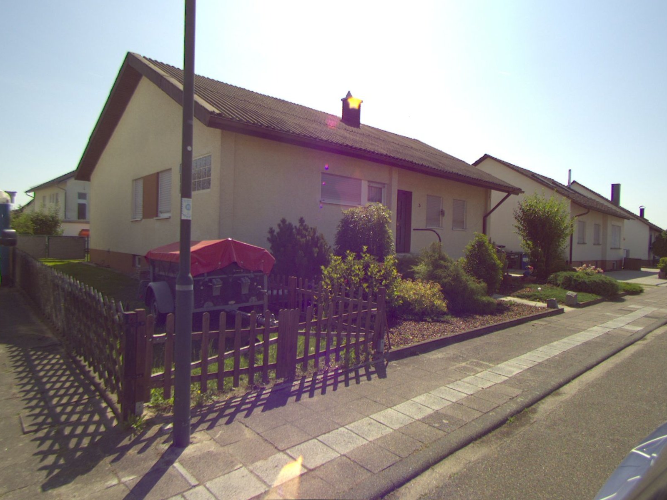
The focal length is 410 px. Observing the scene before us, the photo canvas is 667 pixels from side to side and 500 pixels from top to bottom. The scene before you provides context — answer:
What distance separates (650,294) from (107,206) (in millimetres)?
18946

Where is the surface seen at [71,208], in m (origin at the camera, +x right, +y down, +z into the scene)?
(-26.79, -4.10, 40.89)

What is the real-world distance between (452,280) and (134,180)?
1053 centimetres

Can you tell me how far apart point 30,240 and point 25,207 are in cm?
419

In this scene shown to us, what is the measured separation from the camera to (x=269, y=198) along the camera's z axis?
983 cm

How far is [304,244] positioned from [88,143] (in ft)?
40.0

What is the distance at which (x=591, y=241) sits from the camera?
27375mm

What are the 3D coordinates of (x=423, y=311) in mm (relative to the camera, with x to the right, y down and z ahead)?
(1622, 1073, 7600)

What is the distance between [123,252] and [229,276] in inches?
396

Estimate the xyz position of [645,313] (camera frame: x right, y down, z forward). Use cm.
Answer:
(709, 139, 980)

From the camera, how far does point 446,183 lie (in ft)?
52.8

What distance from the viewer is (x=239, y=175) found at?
924 cm

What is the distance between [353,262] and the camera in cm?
732

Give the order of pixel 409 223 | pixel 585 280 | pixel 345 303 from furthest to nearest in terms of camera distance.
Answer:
pixel 409 223
pixel 585 280
pixel 345 303

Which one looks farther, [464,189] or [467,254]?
[464,189]

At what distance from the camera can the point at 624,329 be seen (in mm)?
7783

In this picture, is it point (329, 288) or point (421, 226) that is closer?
point (329, 288)

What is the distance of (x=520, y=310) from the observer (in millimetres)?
8598

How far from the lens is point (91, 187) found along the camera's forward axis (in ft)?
56.0

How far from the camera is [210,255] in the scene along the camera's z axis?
5417 mm

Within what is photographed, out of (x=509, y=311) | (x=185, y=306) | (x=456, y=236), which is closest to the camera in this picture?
(x=185, y=306)

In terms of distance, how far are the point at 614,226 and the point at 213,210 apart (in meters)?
30.9
